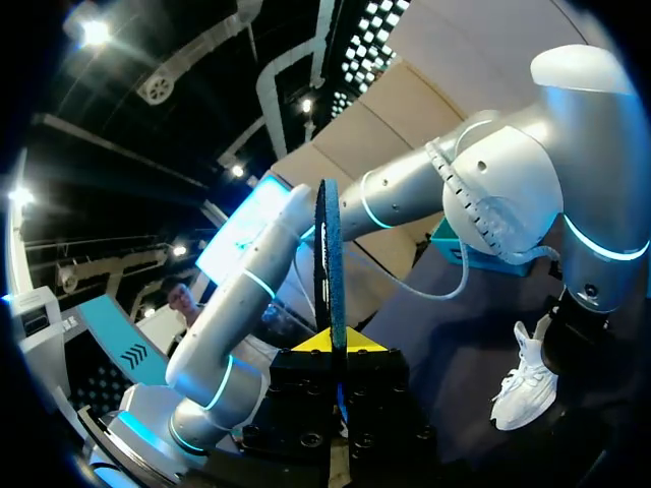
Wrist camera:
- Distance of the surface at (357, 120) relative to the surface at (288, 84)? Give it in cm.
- about 303.9 centimeters
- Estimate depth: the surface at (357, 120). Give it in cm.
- about 217.9 centimeters
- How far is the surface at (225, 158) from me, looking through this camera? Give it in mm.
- about 4220 millimeters
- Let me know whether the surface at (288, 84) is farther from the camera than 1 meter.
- yep
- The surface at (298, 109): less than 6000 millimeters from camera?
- yep
